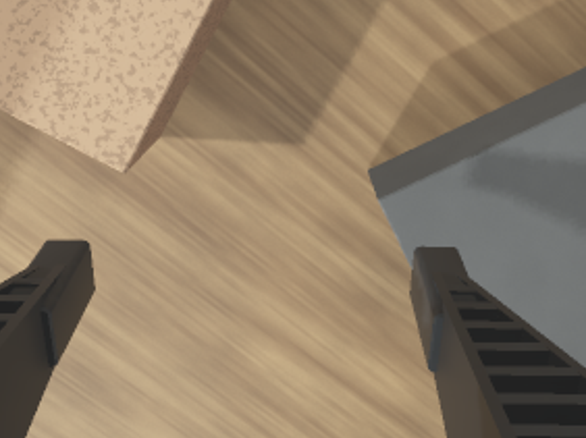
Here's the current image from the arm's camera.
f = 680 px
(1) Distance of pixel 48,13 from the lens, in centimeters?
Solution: About 23.5 cm.
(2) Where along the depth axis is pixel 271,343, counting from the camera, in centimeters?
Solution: About 35.0 cm.
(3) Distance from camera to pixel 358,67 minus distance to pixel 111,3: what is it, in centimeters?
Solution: About 7.1 cm.
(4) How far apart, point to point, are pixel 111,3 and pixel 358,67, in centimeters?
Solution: About 11.7 cm.
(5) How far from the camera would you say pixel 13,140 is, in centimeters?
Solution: About 31.8 cm.
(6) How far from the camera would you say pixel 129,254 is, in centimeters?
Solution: About 33.6 cm.
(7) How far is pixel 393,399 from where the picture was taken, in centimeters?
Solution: About 36.0 cm.
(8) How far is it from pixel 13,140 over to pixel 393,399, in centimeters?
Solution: About 22.8 cm.
